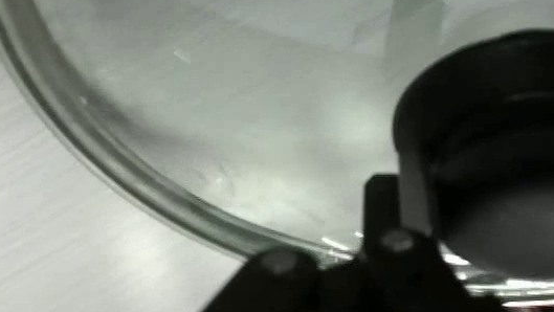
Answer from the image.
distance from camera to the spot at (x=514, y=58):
15.3 centimeters
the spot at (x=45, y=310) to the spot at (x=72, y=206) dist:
7.2 centimeters
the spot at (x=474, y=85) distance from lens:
15.6 centimeters
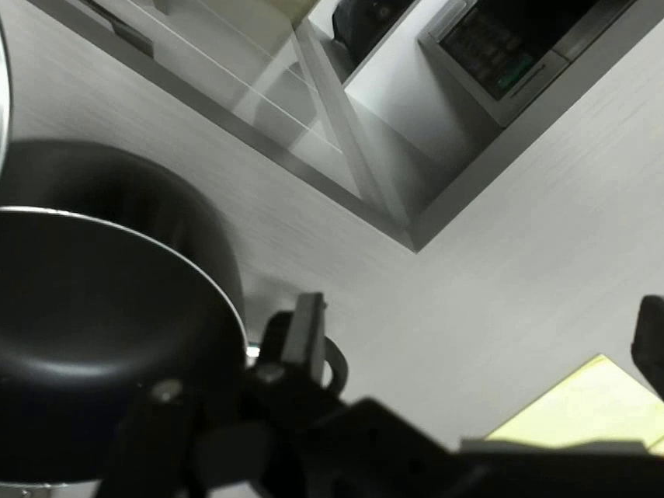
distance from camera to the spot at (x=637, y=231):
54.1 centimeters
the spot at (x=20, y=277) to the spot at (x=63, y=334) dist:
6.2 centimeters
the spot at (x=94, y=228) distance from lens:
40.1 centimeters
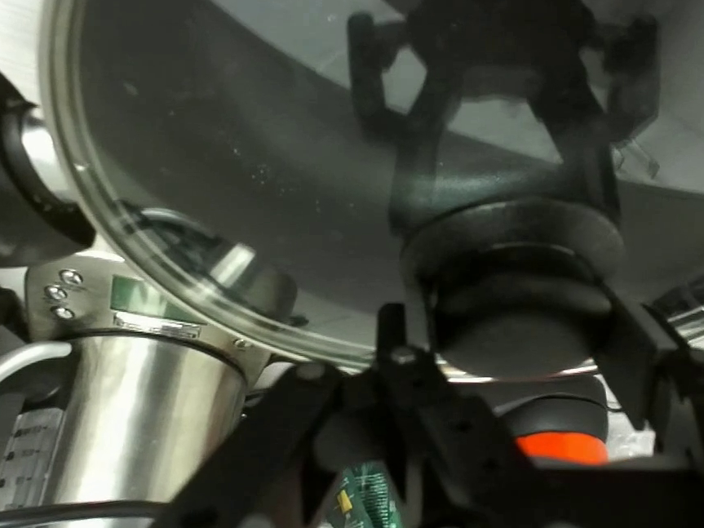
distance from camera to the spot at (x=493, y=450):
9.0 centimeters
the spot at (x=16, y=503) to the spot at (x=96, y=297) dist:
12.5 centimeters
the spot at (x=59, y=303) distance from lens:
40.1 centimeters
